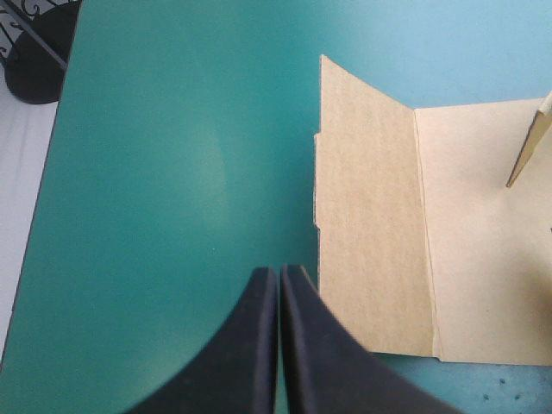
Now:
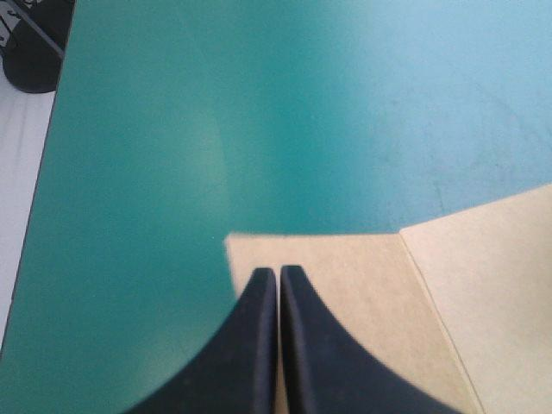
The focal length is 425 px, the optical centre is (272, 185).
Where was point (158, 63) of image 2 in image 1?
[159, 72]
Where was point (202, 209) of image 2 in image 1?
[202, 214]
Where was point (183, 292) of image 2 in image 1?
[184, 297]
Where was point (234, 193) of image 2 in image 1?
[234, 198]
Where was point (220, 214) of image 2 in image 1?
[220, 219]
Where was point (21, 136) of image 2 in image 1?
[23, 147]
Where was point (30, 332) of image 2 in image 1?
[32, 338]
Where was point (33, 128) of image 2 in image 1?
[34, 138]
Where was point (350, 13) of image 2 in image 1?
[347, 22]
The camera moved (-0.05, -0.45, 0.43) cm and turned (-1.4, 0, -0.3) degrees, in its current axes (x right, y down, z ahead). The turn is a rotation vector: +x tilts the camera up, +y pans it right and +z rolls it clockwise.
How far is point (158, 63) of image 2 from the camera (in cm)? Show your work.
In image 1: (159, 72)
Lens distortion: small
Without the rotation = (159, 72) rotated by (1.4, 0, 0.3) degrees = (159, 60)
Disparity in y = 60 - 63 = -3 px, too small to triangulate
Depth ≈ 42.2 cm
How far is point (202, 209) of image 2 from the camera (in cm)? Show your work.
In image 1: (202, 214)
Lens distortion: small
Without the rotation = (202, 214) rotated by (1.4, 0, 0.3) degrees = (202, 203)
Disparity in y = 203 - 209 = -6 px, too small to triangulate
Depth ≈ 35.4 cm
